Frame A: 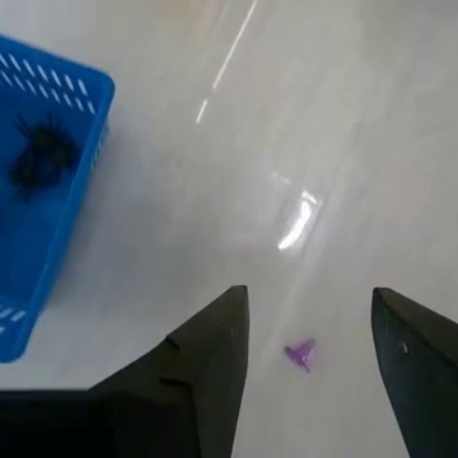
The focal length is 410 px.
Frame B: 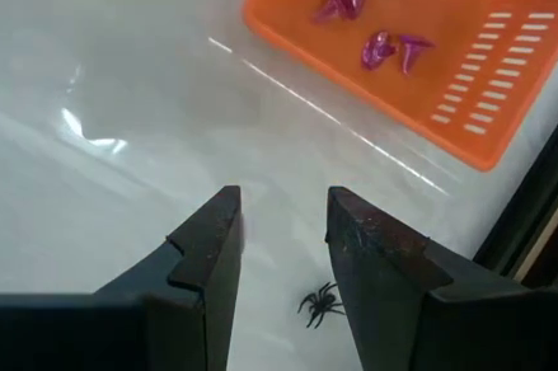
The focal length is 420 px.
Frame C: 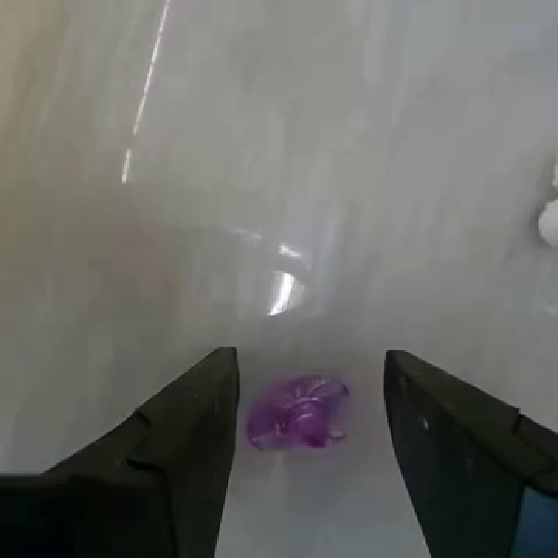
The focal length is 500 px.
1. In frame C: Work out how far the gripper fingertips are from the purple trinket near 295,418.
About 0.011 m.
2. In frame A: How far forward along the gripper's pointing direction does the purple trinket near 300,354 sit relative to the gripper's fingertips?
Looks like 0.142 m.
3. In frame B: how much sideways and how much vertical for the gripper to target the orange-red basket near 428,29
0.094 m to the right and 0.030 m up, then it's aligned.
